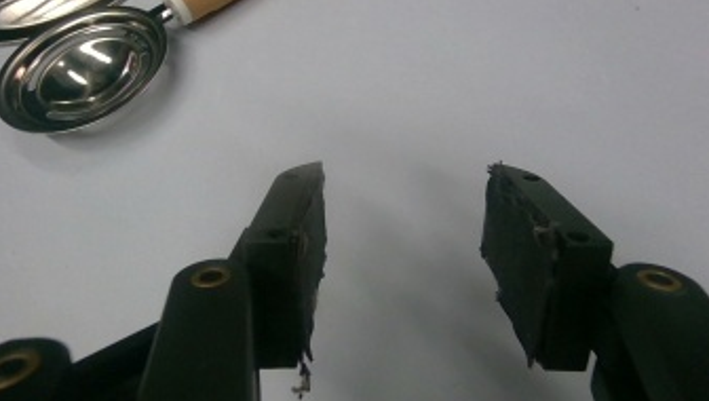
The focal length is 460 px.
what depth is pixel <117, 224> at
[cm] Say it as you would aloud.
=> Seventeen centimetres
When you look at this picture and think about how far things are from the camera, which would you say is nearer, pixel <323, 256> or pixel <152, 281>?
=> Pixel <323, 256>
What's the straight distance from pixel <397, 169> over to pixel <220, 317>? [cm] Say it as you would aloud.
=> Eleven centimetres
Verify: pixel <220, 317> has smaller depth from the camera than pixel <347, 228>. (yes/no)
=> Yes
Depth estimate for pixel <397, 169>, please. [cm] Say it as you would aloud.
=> Seventeen centimetres
